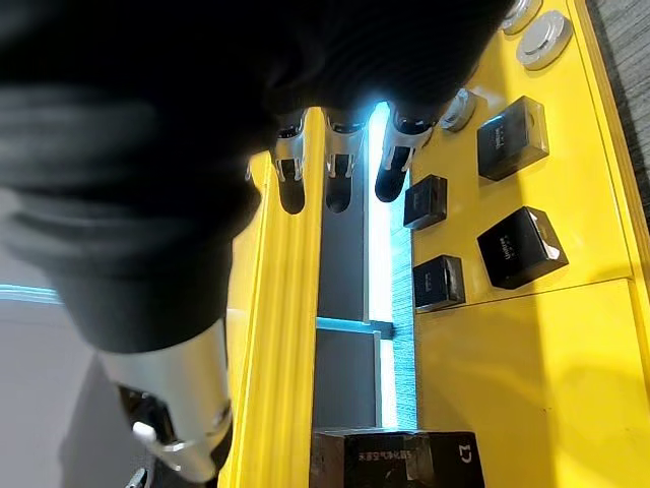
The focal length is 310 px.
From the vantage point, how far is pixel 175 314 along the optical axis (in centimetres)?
7.6

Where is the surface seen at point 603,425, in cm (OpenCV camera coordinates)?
(37.3, 22.0, 38.8)

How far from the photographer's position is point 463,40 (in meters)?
0.064

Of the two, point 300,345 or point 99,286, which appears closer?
point 99,286

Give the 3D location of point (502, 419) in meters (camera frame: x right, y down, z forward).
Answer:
(0.316, 0.277, 0.518)

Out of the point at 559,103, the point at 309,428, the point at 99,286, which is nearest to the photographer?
the point at 99,286

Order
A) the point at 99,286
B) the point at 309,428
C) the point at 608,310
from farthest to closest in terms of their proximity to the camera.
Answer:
1. the point at 608,310
2. the point at 309,428
3. the point at 99,286

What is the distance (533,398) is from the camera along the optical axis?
47.6 cm

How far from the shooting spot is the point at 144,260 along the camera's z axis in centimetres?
6.4

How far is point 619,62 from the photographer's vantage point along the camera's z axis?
23.51 inches

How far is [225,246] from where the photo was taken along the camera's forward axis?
0.074 m

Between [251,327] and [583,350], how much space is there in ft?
1.546

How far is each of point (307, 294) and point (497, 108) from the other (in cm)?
63.3

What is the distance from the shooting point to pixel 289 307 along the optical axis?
0.250m

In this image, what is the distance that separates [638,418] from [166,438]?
0.521 meters

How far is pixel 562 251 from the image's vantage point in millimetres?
470

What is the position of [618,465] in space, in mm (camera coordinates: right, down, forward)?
(375, 259, 365)

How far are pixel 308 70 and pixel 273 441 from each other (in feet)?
0.775

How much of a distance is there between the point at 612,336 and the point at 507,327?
15.3 cm

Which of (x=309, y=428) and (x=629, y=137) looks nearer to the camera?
(x=309, y=428)

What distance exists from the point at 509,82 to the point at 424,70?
72.7 centimetres

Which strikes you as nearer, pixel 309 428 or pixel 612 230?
pixel 309 428

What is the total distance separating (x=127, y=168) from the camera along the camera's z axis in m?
0.052
